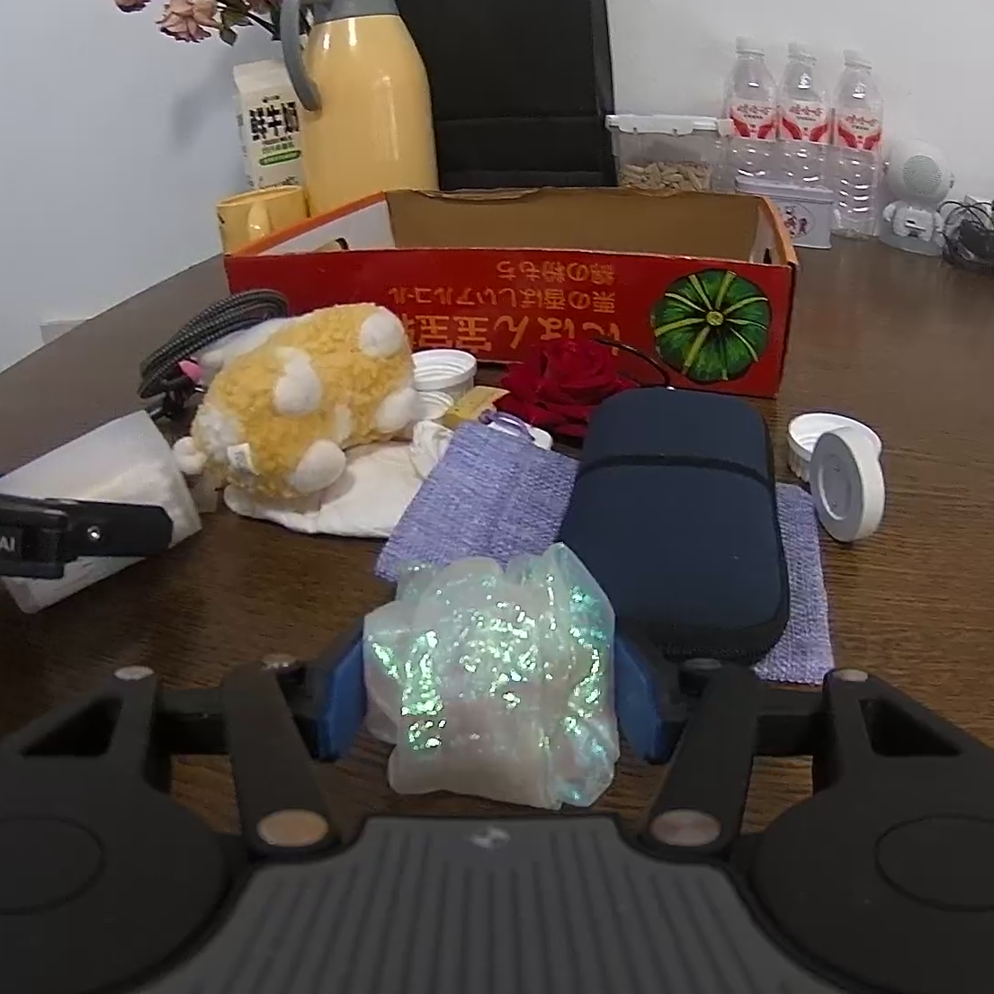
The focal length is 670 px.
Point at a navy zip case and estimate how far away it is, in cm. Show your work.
Location: (676, 509)
Edges: (563, 519), (779, 530)
Apparent span = √((779 - 563)² + (530 - 519)²) = 216 px
Physical span ≈ 6.7 cm
Depth = focal length × physical span / apparent span = 670 × 6.7 / 216 = 20.8 cm
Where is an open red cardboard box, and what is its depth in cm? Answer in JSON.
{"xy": [510, 302], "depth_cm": 33.4}
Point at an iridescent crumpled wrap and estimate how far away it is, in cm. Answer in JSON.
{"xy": [497, 680], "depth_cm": 11.1}
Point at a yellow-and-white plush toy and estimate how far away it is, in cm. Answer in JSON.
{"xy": [312, 401], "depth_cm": 23.1}
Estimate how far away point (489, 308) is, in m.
0.339
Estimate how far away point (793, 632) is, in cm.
18.0
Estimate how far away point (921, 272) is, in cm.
54.8
